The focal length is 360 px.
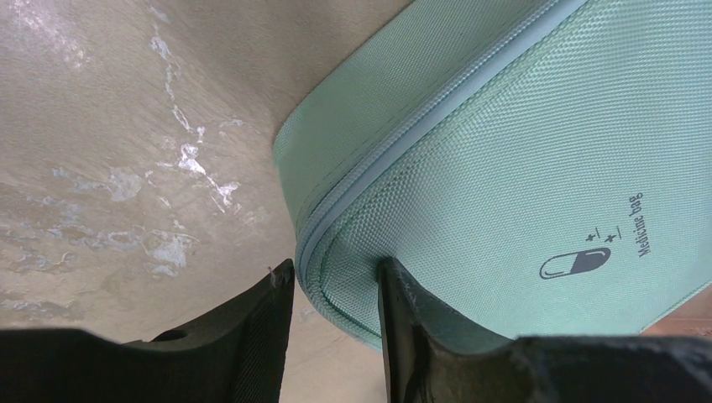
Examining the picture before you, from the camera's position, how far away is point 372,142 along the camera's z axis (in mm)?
126

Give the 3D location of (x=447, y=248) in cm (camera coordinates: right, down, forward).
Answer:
(3.6, 1.9, 15.3)

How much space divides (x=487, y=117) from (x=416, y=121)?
0.03 meters

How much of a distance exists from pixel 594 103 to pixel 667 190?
3.25 inches

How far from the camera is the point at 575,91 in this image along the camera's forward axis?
5.05 inches

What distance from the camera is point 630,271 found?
0.679 feet

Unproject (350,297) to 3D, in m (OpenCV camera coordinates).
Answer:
(-0.004, 0.038, 0.149)

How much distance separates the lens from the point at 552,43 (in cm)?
11.4

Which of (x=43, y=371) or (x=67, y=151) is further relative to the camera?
(x=67, y=151)

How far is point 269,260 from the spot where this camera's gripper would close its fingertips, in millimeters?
102

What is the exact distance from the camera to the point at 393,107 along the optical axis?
13.1 cm

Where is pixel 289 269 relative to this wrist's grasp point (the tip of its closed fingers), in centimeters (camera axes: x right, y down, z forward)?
(-1.9, -0.1, -1.5)

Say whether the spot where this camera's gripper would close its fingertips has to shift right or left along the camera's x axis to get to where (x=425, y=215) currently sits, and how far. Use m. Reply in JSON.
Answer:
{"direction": "right", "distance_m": 0.032}

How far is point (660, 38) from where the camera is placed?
0.13 metres

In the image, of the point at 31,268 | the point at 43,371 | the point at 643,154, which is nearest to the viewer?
the point at 43,371

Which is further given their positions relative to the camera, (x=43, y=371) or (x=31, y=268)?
(x=31, y=268)

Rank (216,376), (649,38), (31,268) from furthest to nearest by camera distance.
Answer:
(31,268) → (649,38) → (216,376)

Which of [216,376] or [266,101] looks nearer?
[216,376]

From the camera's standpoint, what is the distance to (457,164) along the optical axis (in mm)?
130

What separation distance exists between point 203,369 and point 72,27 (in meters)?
0.15

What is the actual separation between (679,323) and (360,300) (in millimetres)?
612

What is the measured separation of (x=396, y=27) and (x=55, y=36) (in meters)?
0.14

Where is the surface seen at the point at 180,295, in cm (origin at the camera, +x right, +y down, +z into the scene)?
(-11.5, 5.7, 22.8)

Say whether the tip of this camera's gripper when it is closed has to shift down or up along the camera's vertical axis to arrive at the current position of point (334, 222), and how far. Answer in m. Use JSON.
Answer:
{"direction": "up", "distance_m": 0.019}

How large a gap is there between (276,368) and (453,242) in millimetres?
84

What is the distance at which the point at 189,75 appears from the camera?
16.3cm

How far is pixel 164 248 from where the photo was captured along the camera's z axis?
0.21 metres
